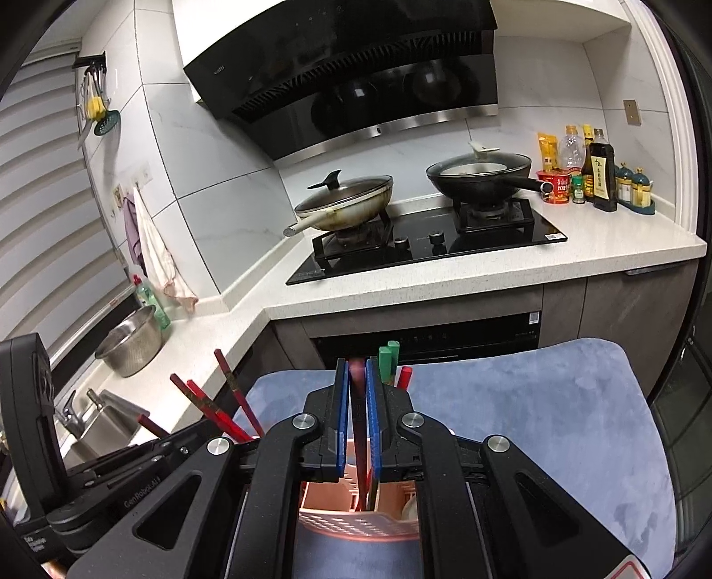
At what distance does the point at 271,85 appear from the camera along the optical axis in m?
0.61

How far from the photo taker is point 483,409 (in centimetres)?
32.9

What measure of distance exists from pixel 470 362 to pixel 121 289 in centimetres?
116.2

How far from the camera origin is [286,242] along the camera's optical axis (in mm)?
1071

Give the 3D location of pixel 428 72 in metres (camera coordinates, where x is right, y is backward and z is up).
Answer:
(0.221, -0.627, 0.713)

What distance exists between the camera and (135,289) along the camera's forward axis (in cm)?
82.6

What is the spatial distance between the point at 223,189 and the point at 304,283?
41.8 cm

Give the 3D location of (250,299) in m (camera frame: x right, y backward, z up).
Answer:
(-0.315, -0.767, -0.001)

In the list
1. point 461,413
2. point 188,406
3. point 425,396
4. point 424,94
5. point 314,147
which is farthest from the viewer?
point 314,147

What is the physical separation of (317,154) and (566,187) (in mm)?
954

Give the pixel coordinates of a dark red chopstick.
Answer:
[362,446]

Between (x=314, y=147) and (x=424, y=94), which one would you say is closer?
(x=424, y=94)

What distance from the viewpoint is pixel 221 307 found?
736mm

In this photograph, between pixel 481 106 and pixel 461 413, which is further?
pixel 481 106

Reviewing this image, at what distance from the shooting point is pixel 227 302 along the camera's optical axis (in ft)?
2.40

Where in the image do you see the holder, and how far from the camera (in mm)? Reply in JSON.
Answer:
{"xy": [356, 521], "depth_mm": 166}

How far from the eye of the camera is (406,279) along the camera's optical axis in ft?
1.95

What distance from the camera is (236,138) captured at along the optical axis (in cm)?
81.8

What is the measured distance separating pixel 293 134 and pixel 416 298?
2.502 ft
